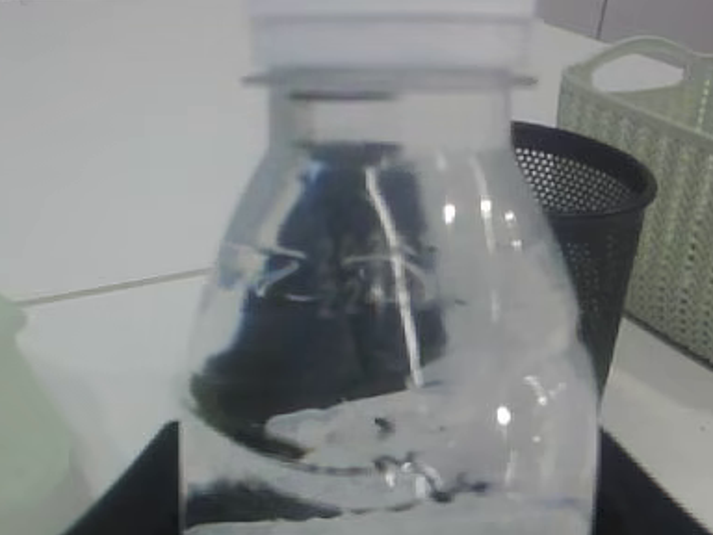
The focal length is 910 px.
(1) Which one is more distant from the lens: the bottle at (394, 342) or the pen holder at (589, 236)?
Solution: the pen holder
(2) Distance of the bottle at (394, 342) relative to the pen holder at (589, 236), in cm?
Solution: 18.5 centimeters
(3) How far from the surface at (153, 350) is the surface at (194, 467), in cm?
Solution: 22.0 centimeters
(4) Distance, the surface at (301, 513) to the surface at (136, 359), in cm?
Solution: 22.4 centimeters
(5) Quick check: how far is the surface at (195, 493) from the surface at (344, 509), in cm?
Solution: 1.6 centimeters
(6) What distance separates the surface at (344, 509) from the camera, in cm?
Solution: 9.3 centimeters
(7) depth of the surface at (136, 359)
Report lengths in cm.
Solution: 30.7 centimeters
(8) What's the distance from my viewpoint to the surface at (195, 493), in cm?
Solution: 9.8 centimeters
